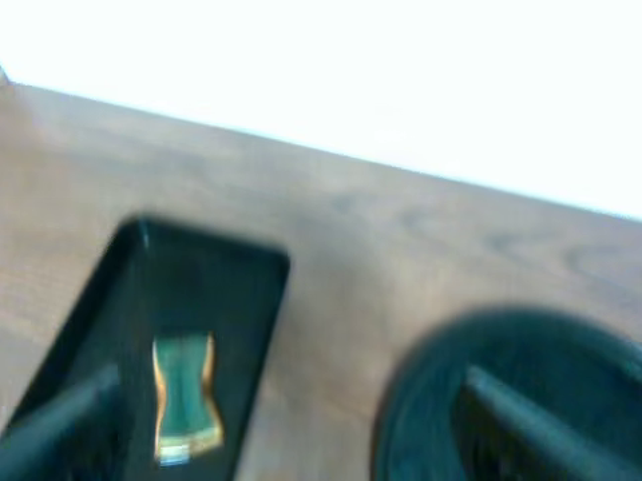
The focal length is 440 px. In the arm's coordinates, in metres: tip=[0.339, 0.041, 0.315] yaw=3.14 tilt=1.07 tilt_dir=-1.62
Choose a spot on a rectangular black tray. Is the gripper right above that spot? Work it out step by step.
Rectangular black tray: pixel (183, 279)
Going straight down, the gripper lands: below the picture
Gap right in the picture: about -0.085 m
Gap up in the picture: about 0.207 m
Picture right, in the arm's axes = (cos(yaw), sin(yaw)) = (cos(3.14), sin(3.14)) = (-1.000, 0.002)
Picture up, in the arm's axes = (-sin(yaw), cos(yaw)) = (-0.002, -1.000)
Move = gap right * picture right + gap up * picture up = -0.085 * (-1.000, 0.002) + 0.207 * (-0.002, -1.000) = (0.085, -0.207) m
New position = tip + move = (0.339, 0.041) + (0.085, -0.207) = (0.424, -0.166) m
Length of the move = sqrt(0.085^2 + (-0.207)^2) = 0.224 m
Lined up (within 0.02 m)? 0.224 >= 0.02, so no
